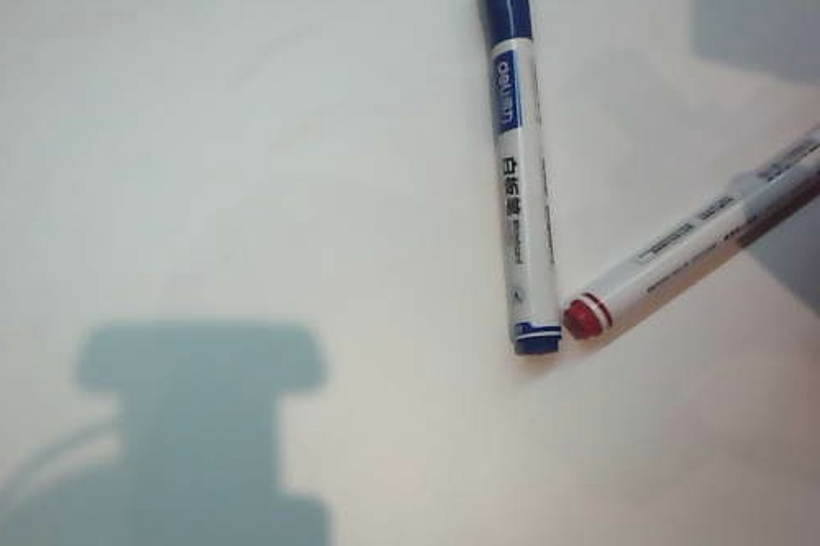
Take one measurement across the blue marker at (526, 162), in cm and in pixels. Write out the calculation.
True size ≈ 1.6 cm
Edges: (497, 165), (544, 161)
Apparent size = √((544 - 497)² + (165 - 161)²) = 47 px
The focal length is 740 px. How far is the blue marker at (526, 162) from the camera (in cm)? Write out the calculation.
Distance = focal length · true size / apparent size = 740 · 1.6 / 47 = 25.2 cm
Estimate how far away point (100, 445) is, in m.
0.28
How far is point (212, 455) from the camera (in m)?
0.28
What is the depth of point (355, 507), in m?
0.27
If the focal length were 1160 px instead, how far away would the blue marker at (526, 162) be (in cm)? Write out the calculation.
Distance = focal length · true size / apparent size = 1160 · 1.6 / 47 = 39.5 cm
